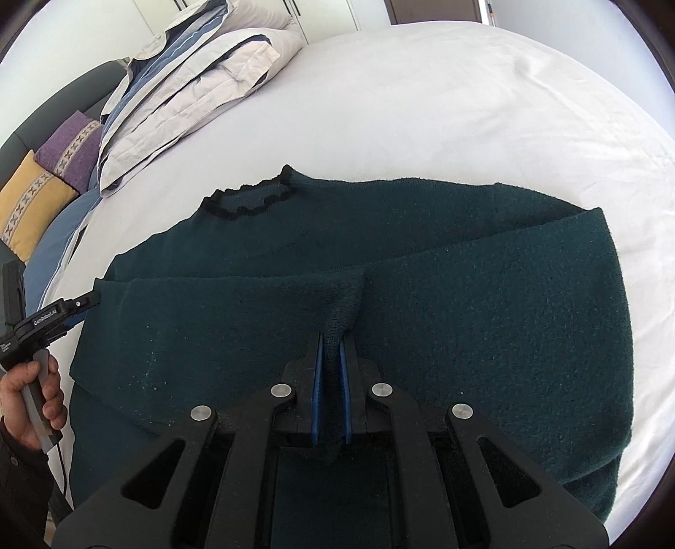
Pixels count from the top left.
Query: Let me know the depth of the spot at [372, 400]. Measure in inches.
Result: about 3.0 inches
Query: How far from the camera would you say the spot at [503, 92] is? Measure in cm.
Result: about 21.4 centimeters
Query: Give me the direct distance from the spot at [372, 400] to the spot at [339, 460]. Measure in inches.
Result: about 2.2 inches
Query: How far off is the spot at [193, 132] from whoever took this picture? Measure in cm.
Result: about 48.7 centimeters
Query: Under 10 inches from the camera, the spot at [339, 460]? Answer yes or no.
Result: yes
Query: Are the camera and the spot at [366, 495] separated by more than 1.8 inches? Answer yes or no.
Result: yes
